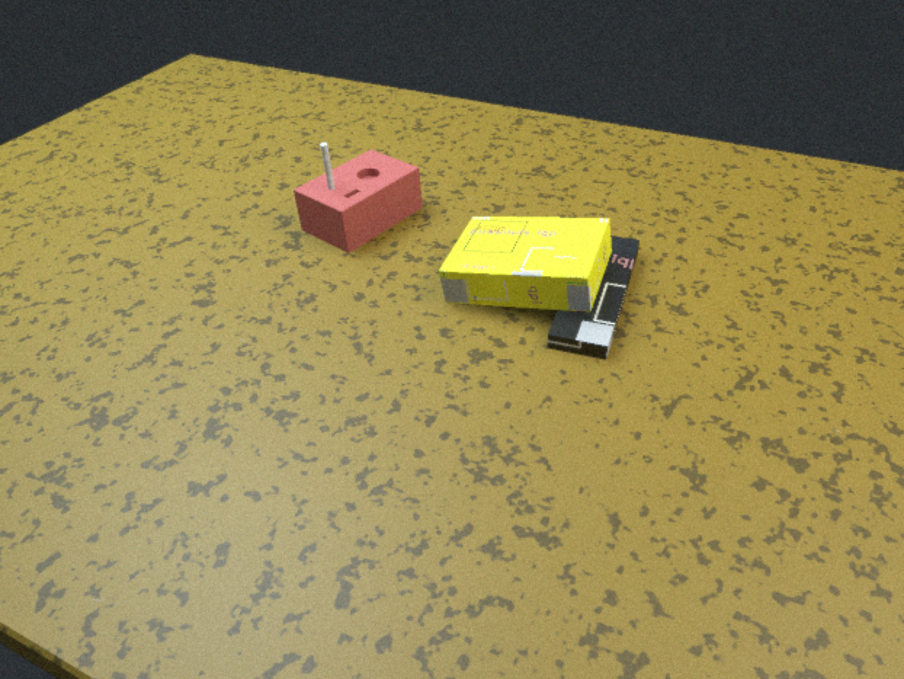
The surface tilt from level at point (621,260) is 0°.
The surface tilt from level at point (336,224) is 89°.
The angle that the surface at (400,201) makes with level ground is 90°.
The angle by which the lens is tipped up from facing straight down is 49°.
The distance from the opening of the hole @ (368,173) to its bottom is 0.6 cm.
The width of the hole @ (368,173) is 1.6 cm.
